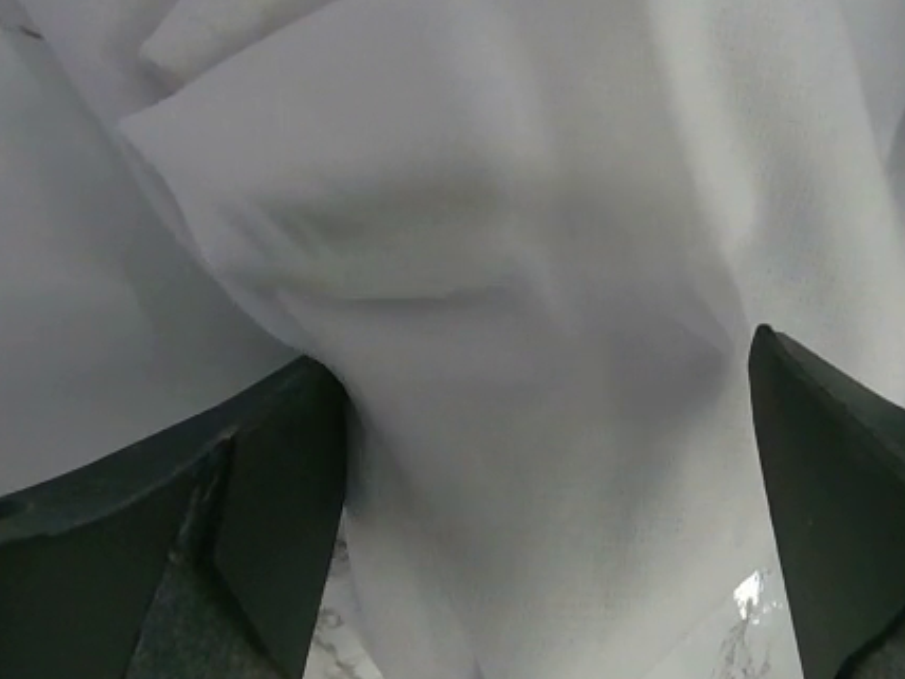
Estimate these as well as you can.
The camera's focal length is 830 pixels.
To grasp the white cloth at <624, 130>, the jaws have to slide right.
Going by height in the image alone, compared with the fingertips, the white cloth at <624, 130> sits higher.
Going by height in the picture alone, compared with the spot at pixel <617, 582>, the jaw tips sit higher.
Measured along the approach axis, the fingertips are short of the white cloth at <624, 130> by 1.7 cm.
